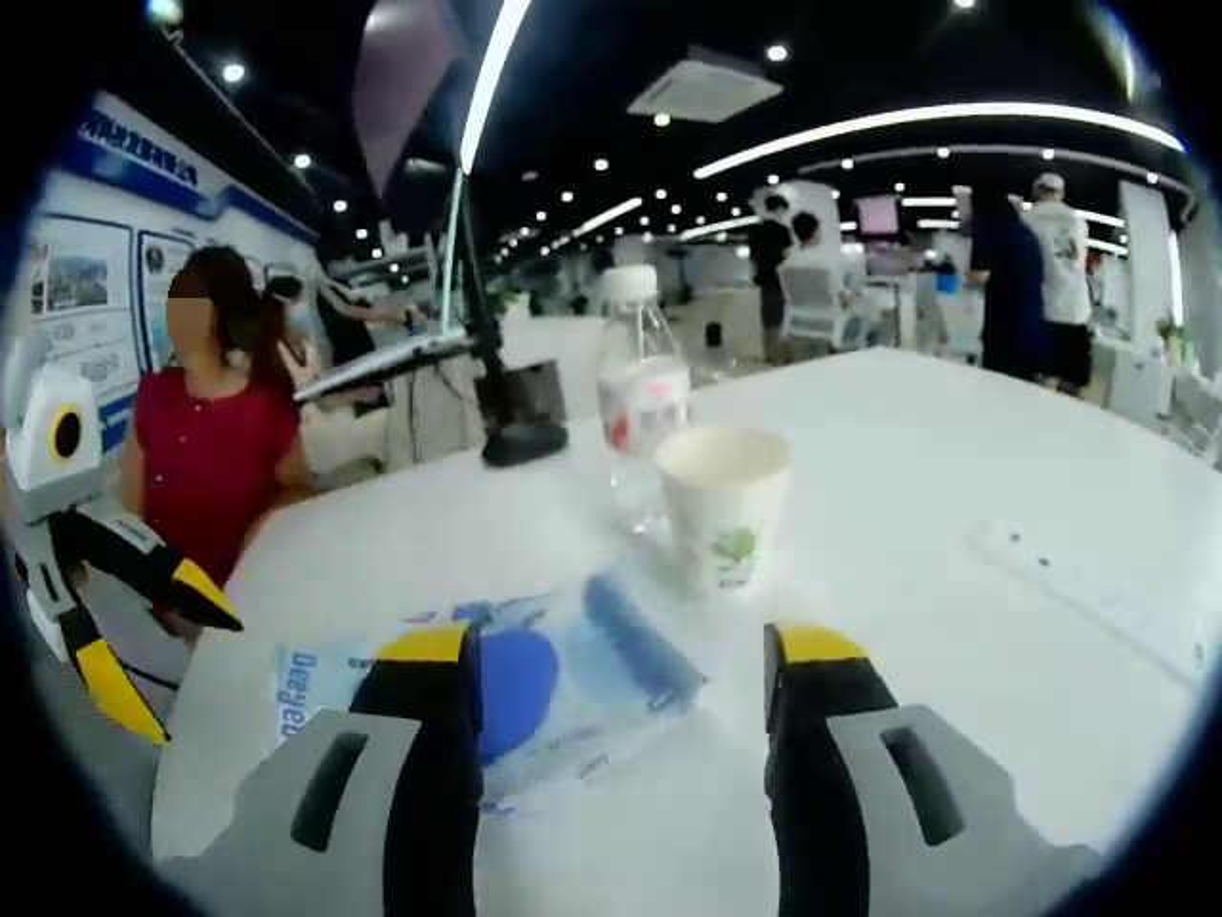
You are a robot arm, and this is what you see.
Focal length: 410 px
How long is the paper cup at [732, 457] at its longest point? Use centimeters. Answer in JSON.
Answer:
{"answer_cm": 8.8}
How far is the paper cup at [732, 457] from me, looking through this camera? Use centimeters. Answer in JSON.
Answer:
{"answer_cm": 20.9}
